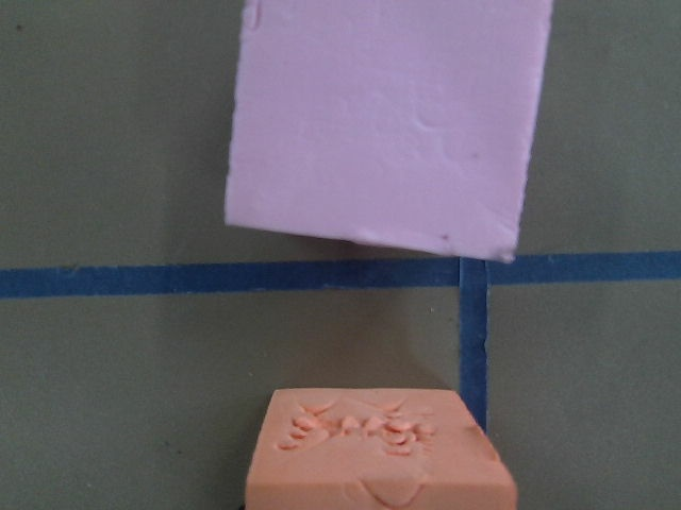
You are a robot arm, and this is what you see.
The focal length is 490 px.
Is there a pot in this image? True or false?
False.
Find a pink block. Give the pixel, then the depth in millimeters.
column 387, row 122, 101 mm
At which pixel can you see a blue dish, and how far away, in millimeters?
There isn't a blue dish in this view.
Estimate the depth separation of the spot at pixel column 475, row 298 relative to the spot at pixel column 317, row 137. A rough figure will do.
Roughly 65 mm farther from the camera.
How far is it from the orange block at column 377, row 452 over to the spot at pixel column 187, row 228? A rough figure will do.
Roughly 91 mm in a straight line.
